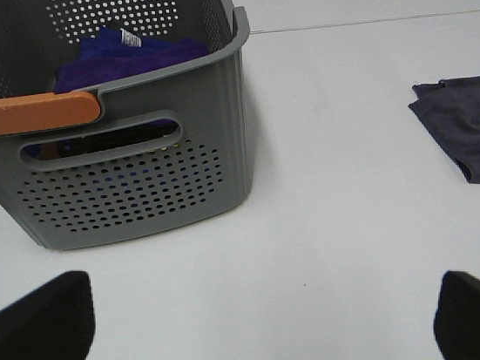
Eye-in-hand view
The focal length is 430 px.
[request] distance left right from fingers to the orange handle located at (43, 112)?
[reply] Left 5.2 inches
[request] Quick one: in the hand's frame, is the orange handle located at (43, 112) up or down from the tool line, and how far?
[reply] Up 0.8 inches
[request] How far does the hand have to reach forward to get level with the orange handle located at (43, 112)?
[reply] 6.4 inches
